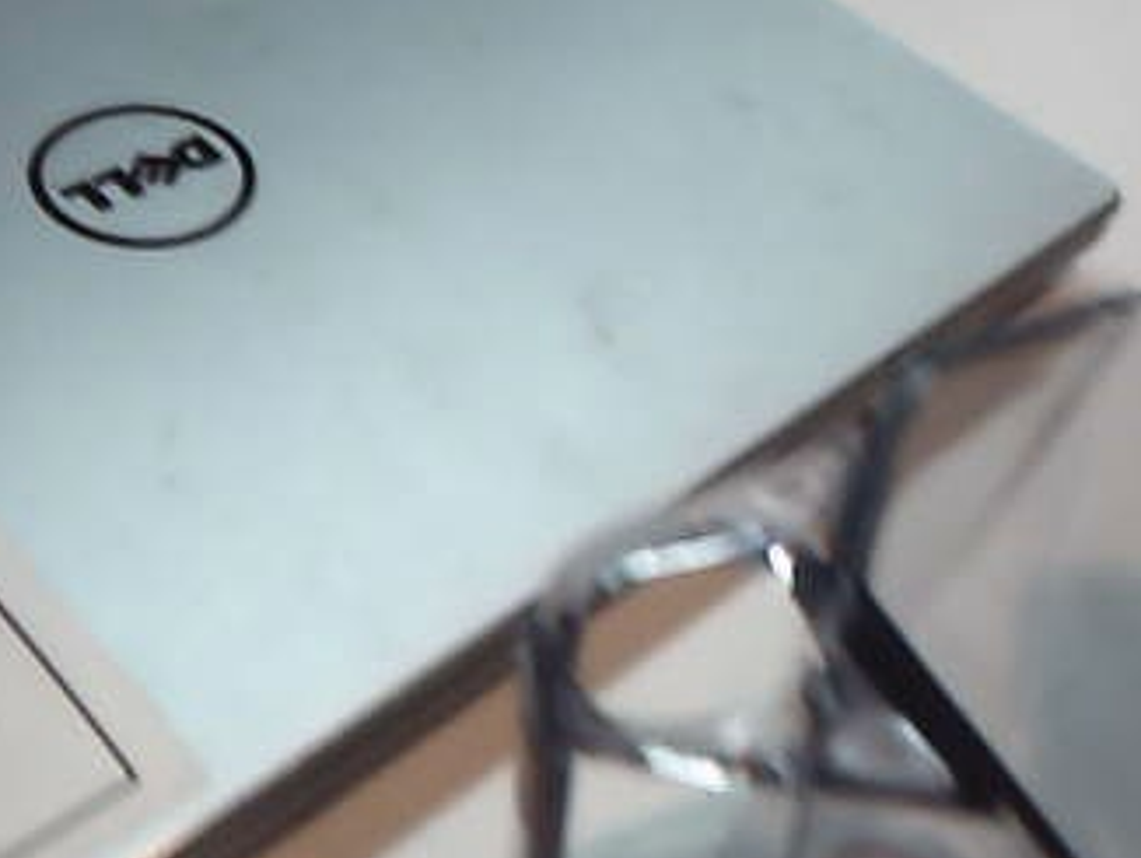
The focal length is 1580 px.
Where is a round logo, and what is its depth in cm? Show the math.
Pixel: (138, 173)
Edge pixels: (29, 176), (253, 176)
Span in the image = 253 - 29 = 224 px
True span ≈ 4.0 cm
Distance from the camera = focal length · true span / span in the image = 1580 · 4.0 / 224 = 28.2 cm
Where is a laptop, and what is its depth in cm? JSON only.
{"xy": [19, 327], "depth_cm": 26.3}
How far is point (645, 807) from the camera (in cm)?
24.3
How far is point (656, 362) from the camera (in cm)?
27.8
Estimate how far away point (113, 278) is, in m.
0.273
